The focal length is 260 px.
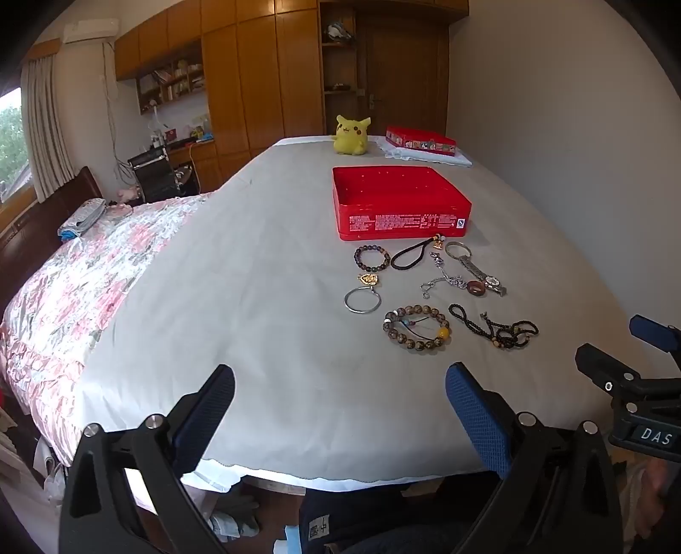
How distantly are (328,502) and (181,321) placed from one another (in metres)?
0.367

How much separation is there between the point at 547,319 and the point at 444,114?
298.7 centimetres

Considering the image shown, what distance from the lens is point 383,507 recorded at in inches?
12.40

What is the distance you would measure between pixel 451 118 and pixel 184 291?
117.45 inches

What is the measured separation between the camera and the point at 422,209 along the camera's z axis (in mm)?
416

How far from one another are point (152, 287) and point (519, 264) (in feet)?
2.166

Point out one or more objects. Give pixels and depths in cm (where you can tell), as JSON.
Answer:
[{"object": "open red tin box", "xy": [400, 224], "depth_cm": 43.3}, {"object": "floral quilt", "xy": [64, 290]}, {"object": "dark bead bracelet", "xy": [371, 258]}, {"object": "wristwatch", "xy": [481, 273], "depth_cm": 37.3}, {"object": "silver bangle", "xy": [362, 300]}, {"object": "yellow bead", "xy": [444, 332], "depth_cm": 28.4}]

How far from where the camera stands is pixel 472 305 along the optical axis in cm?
32.5

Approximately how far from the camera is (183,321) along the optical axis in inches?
12.57

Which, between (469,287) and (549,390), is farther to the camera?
(469,287)

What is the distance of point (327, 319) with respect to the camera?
1.043 ft

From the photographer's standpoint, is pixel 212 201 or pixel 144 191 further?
pixel 144 191

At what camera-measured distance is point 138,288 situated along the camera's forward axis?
377 mm

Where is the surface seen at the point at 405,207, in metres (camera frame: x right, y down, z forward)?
(0.108, -0.137, 0.412)

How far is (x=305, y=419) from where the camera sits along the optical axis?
0.749 feet

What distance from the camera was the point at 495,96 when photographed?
1282 millimetres

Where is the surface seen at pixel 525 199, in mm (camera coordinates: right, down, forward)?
(583, -285, 636)

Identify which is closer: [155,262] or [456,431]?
[456,431]
